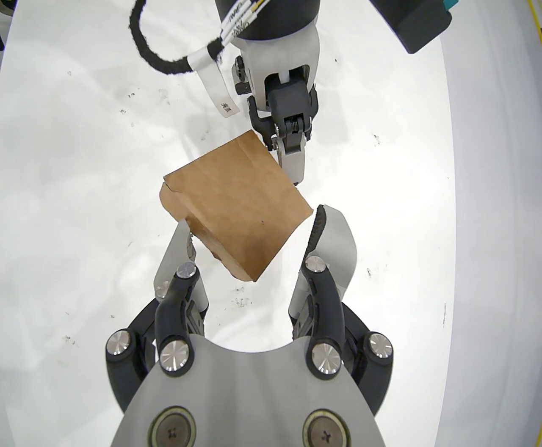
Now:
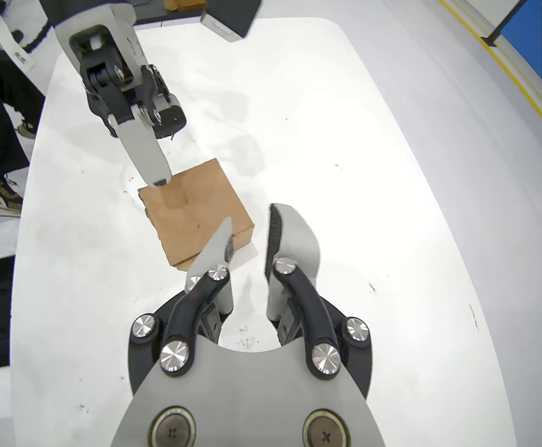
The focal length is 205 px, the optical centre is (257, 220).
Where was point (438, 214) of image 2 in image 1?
[451, 217]
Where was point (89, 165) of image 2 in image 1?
[76, 64]
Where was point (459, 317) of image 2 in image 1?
[432, 313]
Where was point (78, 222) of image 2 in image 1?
[61, 139]
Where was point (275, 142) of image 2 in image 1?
hidden
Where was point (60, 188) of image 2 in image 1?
[38, 88]
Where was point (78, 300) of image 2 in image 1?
[63, 232]
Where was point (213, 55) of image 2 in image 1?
out of view
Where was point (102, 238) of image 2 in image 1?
[91, 164]
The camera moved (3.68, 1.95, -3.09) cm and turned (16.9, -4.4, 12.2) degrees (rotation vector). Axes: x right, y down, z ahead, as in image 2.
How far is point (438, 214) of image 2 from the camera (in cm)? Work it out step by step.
In image 1: (451, 217)
Lens distortion: too large to triangulate
Depth: about 28.3 cm
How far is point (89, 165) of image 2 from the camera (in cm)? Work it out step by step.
In image 1: (76, 64)
Lens distortion: too large to triangulate
Depth: about 28.9 cm
